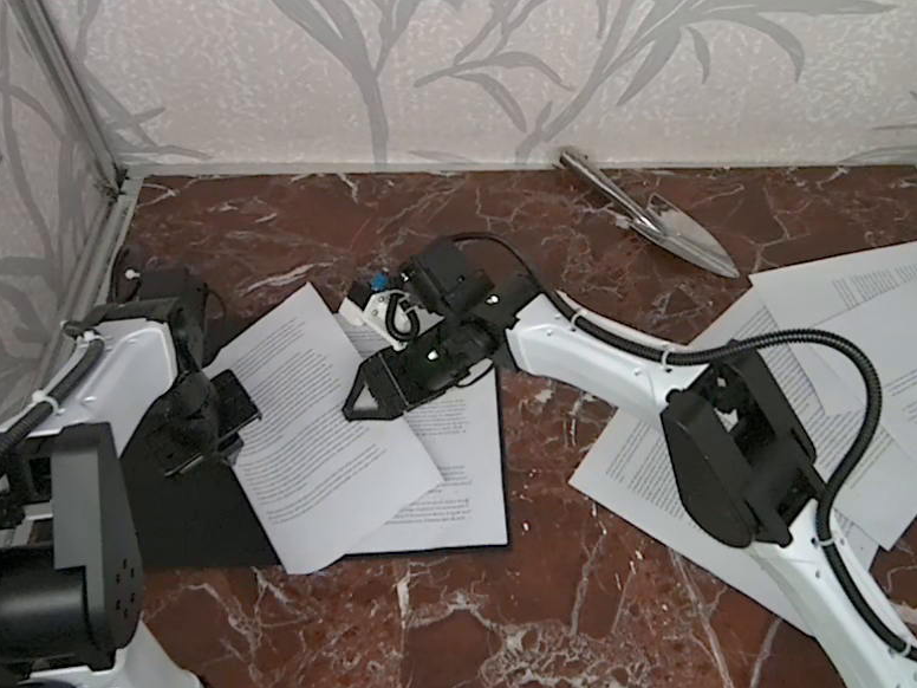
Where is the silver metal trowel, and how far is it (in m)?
(657, 220), 1.172 m
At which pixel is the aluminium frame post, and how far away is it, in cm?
(106, 168), 123.3 cm
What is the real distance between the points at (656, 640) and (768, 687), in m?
0.109
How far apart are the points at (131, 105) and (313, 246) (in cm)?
32.0
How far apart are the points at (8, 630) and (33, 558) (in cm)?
3.7
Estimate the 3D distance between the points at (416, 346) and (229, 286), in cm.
35.5
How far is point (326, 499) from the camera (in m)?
0.924
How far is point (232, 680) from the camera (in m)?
0.821
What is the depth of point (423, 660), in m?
0.830
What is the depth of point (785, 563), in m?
0.634
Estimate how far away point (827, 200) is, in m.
1.216
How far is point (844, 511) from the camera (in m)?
0.922
